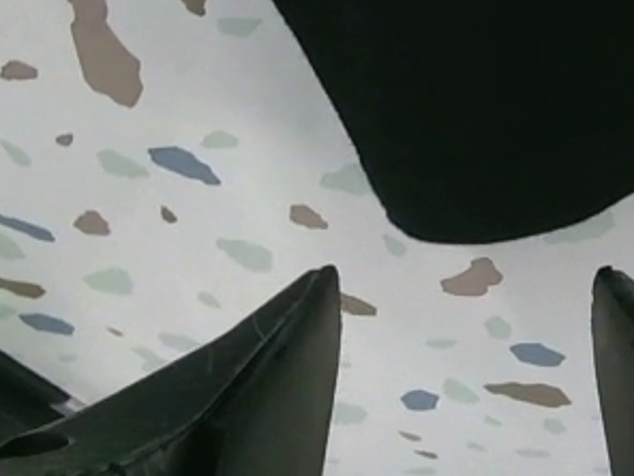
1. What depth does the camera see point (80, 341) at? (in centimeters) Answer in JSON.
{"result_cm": 27.8}
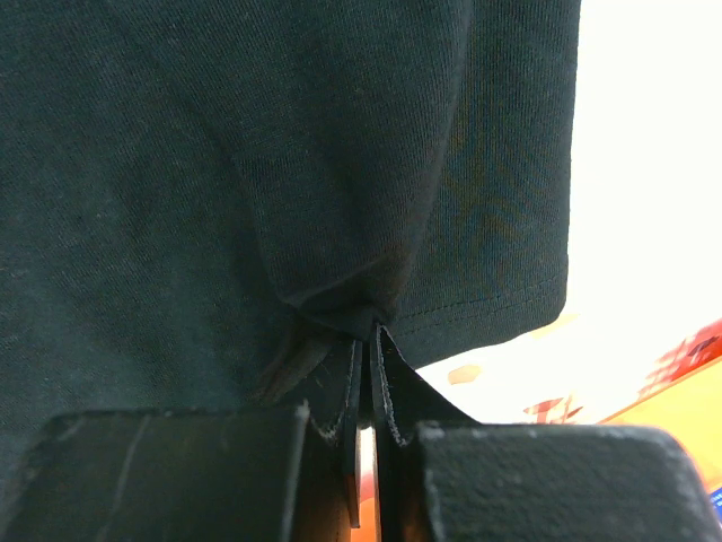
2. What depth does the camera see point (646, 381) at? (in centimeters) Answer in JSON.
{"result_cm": 27.8}
